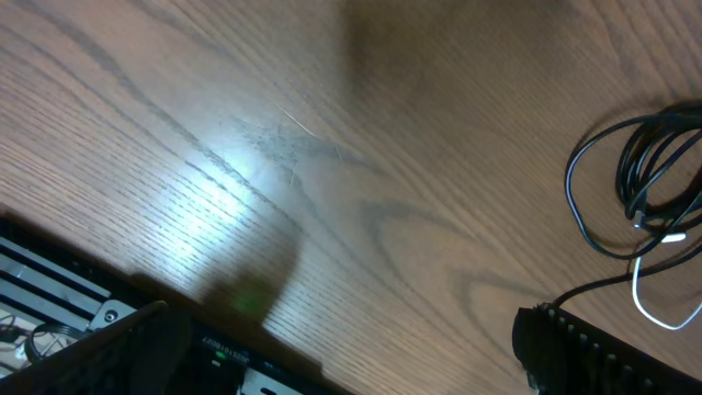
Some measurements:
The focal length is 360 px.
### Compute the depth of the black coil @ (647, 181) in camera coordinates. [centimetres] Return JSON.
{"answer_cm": 30.5}

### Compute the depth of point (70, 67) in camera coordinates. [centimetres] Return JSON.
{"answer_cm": 25.0}

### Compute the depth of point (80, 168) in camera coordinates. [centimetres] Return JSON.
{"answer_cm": 27.1}

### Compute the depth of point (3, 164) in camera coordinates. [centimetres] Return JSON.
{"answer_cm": 26.5}

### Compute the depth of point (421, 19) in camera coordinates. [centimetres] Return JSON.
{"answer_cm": 26.1}

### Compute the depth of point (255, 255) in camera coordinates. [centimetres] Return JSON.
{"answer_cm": 30.5}

